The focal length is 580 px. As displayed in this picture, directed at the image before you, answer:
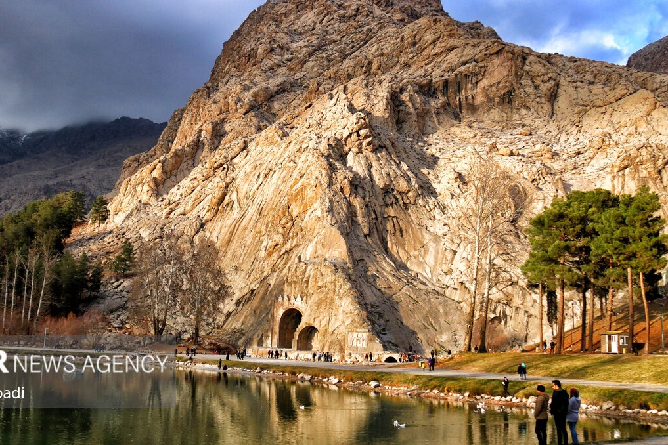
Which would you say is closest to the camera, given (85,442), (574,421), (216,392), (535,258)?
(574,421)

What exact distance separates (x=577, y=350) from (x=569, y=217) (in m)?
13.9

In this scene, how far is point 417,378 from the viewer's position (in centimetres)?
3971

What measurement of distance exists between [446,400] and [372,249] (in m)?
45.6

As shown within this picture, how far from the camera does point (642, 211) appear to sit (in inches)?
1703

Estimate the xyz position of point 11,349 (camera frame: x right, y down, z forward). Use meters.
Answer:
(-33.08, 13.06, 57.89)

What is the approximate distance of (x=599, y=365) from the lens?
1473 inches

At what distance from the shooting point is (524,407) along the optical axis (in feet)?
101

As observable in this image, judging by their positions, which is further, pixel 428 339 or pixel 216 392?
pixel 428 339

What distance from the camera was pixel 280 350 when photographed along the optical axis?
64812mm

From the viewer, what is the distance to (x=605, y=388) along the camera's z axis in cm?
3024

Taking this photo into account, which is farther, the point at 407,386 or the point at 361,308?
the point at 361,308

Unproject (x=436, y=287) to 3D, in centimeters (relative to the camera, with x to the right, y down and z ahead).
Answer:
(1366, 876, 7863)

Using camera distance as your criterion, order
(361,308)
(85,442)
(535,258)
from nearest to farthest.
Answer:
(85,442) → (535,258) → (361,308)

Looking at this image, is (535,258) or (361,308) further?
(361,308)

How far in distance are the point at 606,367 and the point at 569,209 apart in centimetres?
1741

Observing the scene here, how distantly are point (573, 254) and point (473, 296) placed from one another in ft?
29.3

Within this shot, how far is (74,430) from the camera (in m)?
22.8

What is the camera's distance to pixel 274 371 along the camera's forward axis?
160 feet

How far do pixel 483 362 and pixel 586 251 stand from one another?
13814mm

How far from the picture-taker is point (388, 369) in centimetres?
4737

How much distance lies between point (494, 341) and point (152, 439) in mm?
56053

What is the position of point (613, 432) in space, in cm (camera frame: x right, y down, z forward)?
(1073, 809, 2312)
